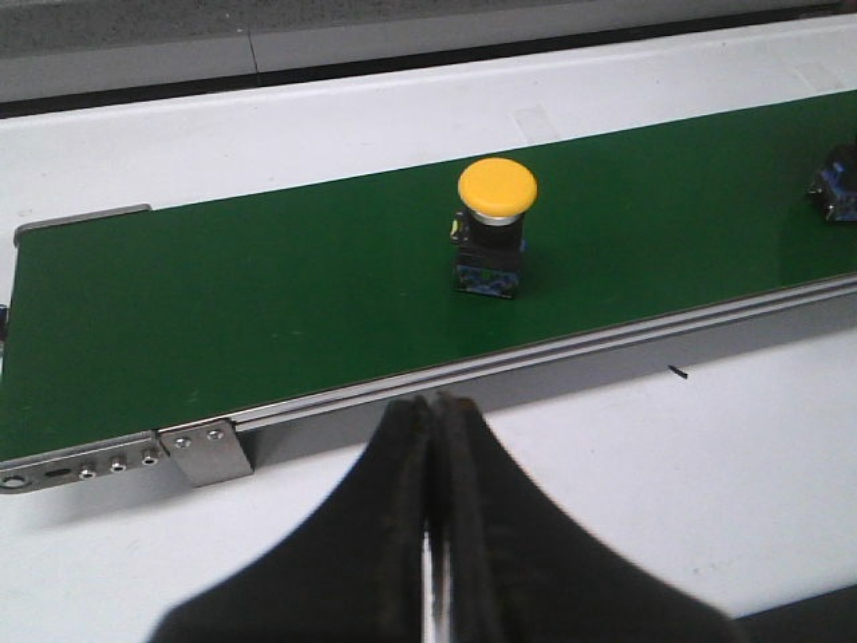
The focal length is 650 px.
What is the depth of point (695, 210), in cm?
41.3
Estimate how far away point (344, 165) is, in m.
0.534
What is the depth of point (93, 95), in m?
0.567
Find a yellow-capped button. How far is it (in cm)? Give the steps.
Pixel: (498, 188)
Edge pixels: (458, 182), (535, 192)
Apparent span = √((535 − 458)² + (192 − 182)²) = 78 px
Actual span ≈ 3.7 cm
Distance = focal length × actual span / apparent span = 650 × 3.7 / 78 = 30.8 cm
